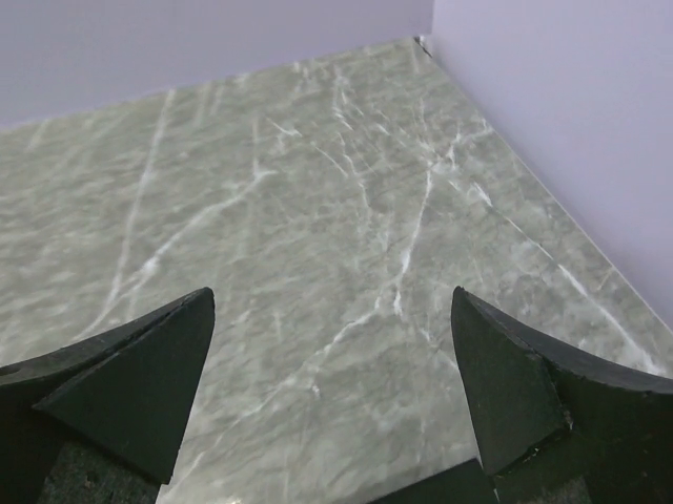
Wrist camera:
Tell me how far into the scene the point at (611, 180) sits, measured from the camera. Reply in plain English.
Answer:
About 34 cm from the camera.
Which of the point at (545, 255) and the point at (147, 77) is at the greater distance from the camera? Reply in plain English.
Answer:
The point at (147, 77), it's more distant.
Camera distance of the point at (18, 239)? Reply in plain English.
Answer:
The point at (18, 239) sits about 39 cm away.
depth of the point at (244, 97)
Reply in plain English.
Answer:
Maybe 50 cm.
Taking depth into account, what's the distance between the point at (147, 77) and the point at (545, 255)? Reply in plain English.
Answer:
I'd say 49 cm.
How far into the scene is the point at (313, 428), counting from the camera? Reply in plain English.
Answer:
Close to 28 cm.
